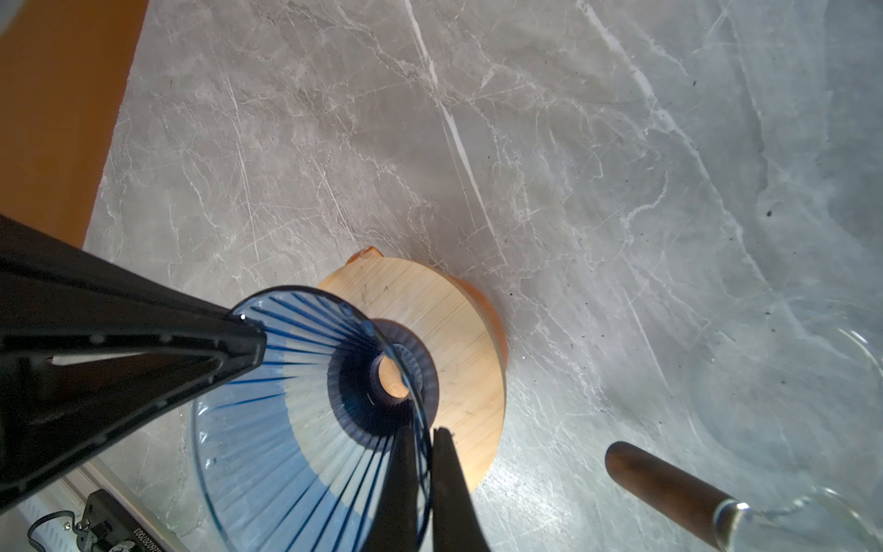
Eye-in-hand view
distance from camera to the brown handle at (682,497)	13.6 centimetres
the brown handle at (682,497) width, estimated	2.1 centimetres
